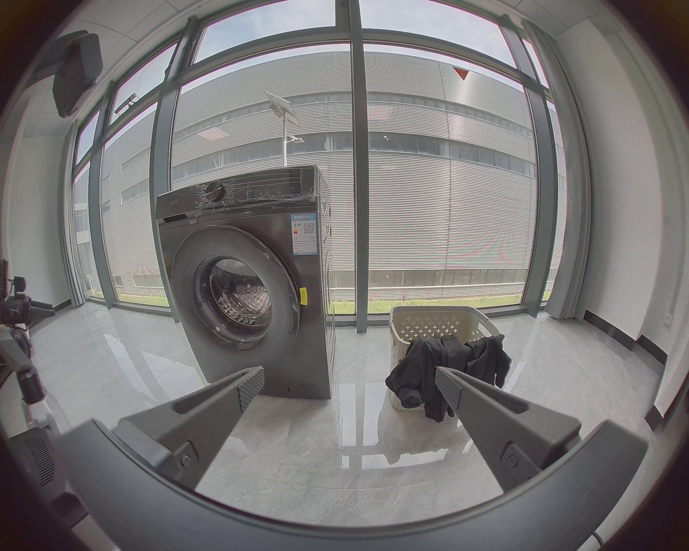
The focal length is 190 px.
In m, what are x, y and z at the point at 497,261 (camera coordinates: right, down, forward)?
(1.151, -0.107, 1.168)

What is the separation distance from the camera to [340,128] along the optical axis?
36.90 inches

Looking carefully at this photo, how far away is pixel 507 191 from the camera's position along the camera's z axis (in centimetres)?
101.1

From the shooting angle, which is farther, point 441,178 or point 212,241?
point 441,178

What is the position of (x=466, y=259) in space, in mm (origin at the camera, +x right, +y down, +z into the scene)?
(850, -110, 1169)

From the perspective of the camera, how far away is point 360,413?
61.9 cm

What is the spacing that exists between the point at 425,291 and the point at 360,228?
65.3 centimetres

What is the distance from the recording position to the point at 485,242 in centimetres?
112.8

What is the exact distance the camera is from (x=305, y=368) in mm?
610

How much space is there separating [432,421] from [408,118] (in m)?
1.549

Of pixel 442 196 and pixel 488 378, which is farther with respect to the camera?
pixel 442 196

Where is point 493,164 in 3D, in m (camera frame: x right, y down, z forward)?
(1.029, -0.768, 0.960)

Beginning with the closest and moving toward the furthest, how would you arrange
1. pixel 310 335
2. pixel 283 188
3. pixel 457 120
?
pixel 283 188
pixel 310 335
pixel 457 120

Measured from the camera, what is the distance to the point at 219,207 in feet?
1.461

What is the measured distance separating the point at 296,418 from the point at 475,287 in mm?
1409

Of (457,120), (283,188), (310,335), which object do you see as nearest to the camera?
(283,188)

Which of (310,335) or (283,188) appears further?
(310,335)

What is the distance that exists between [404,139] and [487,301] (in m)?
1.331

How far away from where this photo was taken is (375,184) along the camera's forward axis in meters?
1.040

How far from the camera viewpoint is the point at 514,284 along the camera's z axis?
122.3cm

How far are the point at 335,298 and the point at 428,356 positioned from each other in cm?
82.7

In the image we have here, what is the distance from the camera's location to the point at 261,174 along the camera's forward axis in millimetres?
433

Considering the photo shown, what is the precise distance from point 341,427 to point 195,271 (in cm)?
73.1
